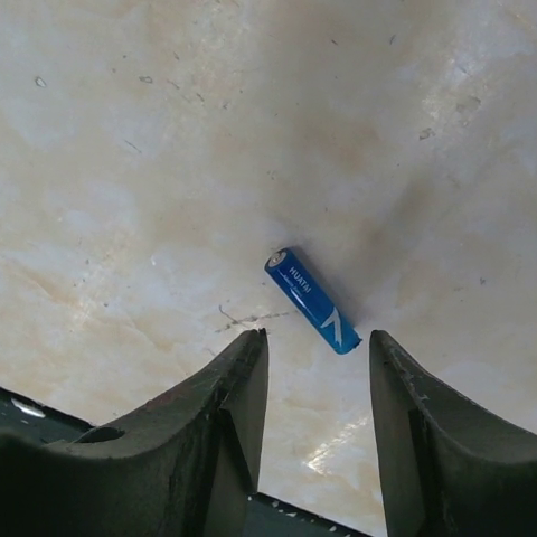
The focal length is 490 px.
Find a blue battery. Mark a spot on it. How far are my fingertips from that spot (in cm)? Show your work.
Where the fingertips would meet: pixel (315, 338), depth ≈ 14.9 cm
Blue battery: pixel (286, 269), depth ≈ 15.5 cm
Forward = object depth − fingertip depth = 15.5 − 14.9 = 0.6 cm
Right of the fingertips ≈ -0.9 cm
Down from the fingertips ≈ -2.1 cm
Straight-line distance = √(forward² + right² + down²) = √(0.6² + (-0.9)² + (-2.1)²) = 2.4 cm
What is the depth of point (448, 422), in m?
0.079
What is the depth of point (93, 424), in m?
0.211
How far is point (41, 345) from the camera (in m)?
0.184
